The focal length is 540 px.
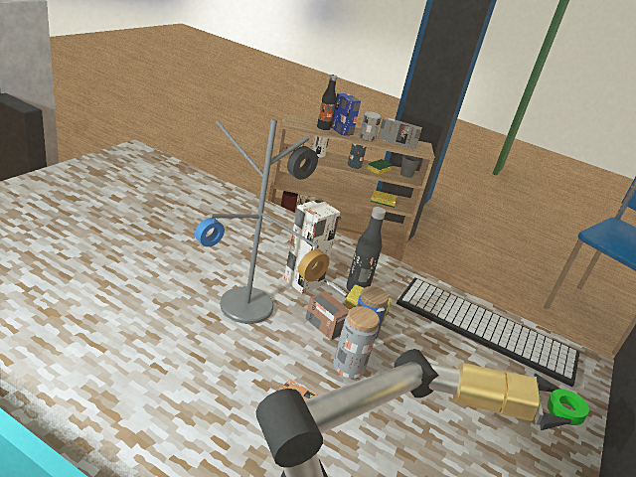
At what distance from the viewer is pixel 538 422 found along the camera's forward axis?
89.3 centimetres

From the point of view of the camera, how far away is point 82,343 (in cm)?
106.6

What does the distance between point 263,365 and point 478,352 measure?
507 mm

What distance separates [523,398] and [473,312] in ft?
1.558

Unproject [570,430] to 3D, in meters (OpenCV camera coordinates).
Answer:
(0.515, 0.391, 1.108)

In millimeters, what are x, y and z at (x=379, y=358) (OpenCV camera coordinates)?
(133, 261, 1184)

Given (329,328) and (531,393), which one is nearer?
(531,393)

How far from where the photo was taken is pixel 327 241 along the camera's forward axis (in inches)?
50.62

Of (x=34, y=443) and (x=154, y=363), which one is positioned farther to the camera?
(x=154, y=363)

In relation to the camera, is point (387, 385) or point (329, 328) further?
point (329, 328)

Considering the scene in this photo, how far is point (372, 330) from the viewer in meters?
1.052

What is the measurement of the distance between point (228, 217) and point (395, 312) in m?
0.507

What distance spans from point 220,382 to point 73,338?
30.6 centimetres

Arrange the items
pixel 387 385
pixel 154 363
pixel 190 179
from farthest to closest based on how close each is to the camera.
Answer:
pixel 190 179 > pixel 154 363 > pixel 387 385

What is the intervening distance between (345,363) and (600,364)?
26.06 inches

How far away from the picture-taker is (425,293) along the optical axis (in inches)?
54.83

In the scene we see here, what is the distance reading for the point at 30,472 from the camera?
0.571m

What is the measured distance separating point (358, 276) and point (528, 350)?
432 millimetres

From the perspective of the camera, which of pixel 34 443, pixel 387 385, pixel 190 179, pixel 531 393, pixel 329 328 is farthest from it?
pixel 190 179

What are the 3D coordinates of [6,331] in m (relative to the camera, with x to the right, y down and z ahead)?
(-0.604, 0.180, 1.056)

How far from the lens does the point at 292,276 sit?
4.372 feet

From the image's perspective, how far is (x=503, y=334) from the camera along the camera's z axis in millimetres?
1308

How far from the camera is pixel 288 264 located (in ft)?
4.370
